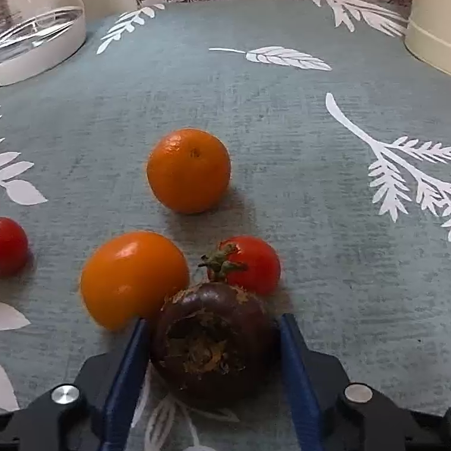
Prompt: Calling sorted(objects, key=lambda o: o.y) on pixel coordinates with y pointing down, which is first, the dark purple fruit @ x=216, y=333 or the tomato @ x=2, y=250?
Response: the tomato

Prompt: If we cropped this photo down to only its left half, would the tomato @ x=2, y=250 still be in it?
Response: yes

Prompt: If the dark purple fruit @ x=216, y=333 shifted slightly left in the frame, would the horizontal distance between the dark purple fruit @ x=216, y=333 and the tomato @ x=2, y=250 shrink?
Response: yes

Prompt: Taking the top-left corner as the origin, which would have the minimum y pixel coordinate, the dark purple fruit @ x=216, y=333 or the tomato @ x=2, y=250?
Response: the tomato

